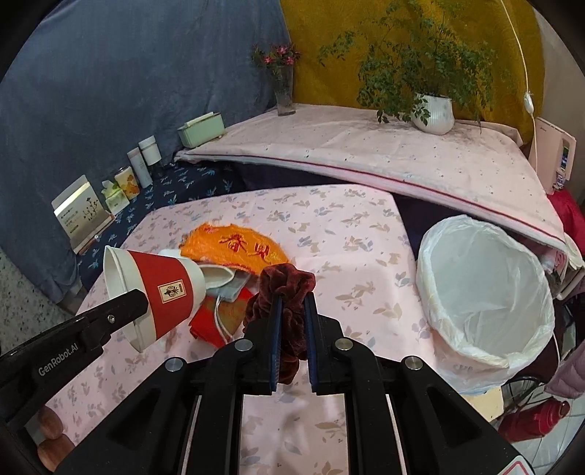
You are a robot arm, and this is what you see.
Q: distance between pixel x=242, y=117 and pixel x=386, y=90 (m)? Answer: Estimated: 0.857 m.
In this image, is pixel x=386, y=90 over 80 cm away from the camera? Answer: nope
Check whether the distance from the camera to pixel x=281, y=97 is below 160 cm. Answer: yep
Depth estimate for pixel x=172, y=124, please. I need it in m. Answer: About 0.845 m from the camera.
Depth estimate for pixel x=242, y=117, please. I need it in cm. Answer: About 110.6 cm.
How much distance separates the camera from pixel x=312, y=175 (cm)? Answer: Estimated at 54.5 cm.
